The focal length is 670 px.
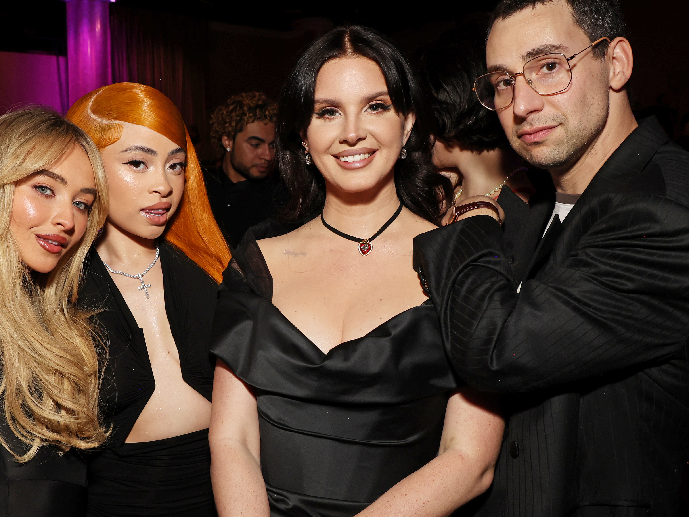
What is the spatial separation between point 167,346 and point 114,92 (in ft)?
2.65

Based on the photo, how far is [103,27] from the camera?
9.81 meters

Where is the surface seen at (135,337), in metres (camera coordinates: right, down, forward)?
(-0.62, 0.24, 1.95)

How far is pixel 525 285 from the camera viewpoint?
1.43 metres

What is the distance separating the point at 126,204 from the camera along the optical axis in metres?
1.97

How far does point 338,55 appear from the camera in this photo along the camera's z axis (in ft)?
5.74

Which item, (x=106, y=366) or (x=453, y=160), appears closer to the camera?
(x=106, y=366)

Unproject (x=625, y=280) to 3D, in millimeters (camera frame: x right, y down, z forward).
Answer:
(548, 43, 1336)

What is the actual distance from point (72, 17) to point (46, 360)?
9.39 metres

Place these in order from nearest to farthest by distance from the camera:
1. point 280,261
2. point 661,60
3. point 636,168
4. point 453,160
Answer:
point 636,168, point 280,261, point 453,160, point 661,60

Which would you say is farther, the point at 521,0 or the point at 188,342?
the point at 188,342

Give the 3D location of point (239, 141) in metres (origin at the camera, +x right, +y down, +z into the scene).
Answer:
(-0.70, -0.78, 4.39)

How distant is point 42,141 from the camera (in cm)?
167

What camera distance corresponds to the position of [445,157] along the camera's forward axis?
7.75 ft

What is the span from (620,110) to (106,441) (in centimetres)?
160

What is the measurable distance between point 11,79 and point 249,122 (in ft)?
24.2

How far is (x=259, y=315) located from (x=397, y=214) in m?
0.49

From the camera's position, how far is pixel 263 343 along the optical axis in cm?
164

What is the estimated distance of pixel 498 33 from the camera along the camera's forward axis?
1.67 m

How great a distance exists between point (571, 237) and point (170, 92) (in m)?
11.0

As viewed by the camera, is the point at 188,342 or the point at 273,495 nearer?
the point at 273,495

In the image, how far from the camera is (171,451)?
1.93 m

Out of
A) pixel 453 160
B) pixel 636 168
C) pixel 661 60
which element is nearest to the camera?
pixel 636 168
